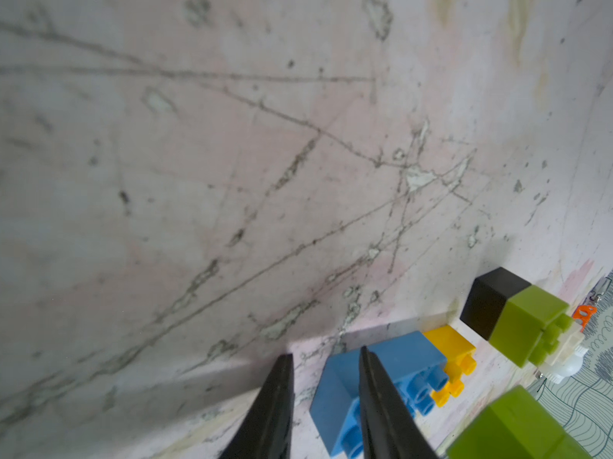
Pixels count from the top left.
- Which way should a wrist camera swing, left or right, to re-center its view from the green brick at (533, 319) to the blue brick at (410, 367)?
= left
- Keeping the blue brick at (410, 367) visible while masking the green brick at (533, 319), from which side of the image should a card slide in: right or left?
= right
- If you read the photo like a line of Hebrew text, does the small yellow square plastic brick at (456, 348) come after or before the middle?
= before
